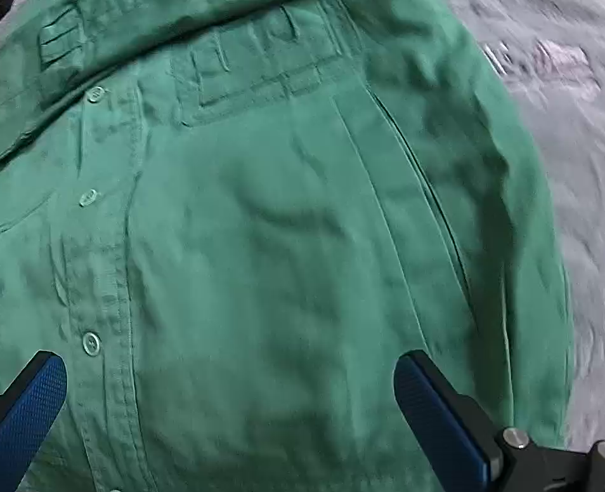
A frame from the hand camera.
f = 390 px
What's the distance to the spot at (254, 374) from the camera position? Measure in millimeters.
181 mm.
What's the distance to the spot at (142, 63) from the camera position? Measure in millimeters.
271 mm.
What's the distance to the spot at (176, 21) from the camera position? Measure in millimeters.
249 mm.
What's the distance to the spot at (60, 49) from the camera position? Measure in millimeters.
299 mm.
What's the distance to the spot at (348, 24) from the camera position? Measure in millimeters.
218 mm.
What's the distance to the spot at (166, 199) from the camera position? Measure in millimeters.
231 mm.
